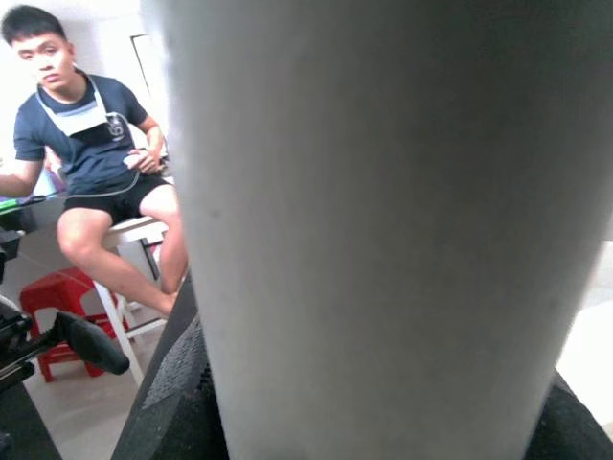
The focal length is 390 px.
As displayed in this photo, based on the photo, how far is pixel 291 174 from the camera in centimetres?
4.2

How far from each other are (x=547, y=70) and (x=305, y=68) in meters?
0.02

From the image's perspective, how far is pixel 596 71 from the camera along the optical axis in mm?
39

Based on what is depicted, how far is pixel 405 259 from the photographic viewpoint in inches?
1.70

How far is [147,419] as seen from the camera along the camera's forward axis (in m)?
0.06

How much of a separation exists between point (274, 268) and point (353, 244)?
0.01m

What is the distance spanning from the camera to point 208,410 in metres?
0.06

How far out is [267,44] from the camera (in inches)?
1.52

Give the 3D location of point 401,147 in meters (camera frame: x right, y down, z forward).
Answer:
(0.009, -0.008, 0.039)

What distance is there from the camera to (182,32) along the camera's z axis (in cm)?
4.3

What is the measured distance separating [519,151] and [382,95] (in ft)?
0.05

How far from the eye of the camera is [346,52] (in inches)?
1.46

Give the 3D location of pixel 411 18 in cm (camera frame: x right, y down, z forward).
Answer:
(1.0, -1.9, 3.6)

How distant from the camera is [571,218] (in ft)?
0.15

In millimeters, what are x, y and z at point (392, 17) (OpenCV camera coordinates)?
(8, -19, 36)

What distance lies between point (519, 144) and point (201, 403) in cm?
5.8

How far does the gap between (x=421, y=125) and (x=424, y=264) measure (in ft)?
0.05

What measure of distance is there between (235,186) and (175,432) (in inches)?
1.54
